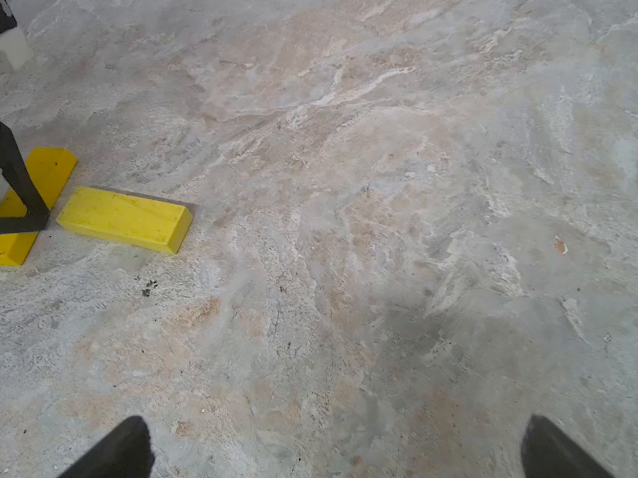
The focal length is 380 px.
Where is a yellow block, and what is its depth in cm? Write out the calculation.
Position in the image: (108, 215)
Opposite edges: (120, 242), (130, 195)
Size in the image = √((130 - 120)² + (242 - 195)²) = 48 px
Real size ≈ 3.3 cm
Distance from the camera = focal length · real size / size in the image = 380 · 3.3 / 48 = 26.1 cm
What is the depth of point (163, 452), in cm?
20.2
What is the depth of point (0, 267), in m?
0.271
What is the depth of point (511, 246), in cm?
24.0
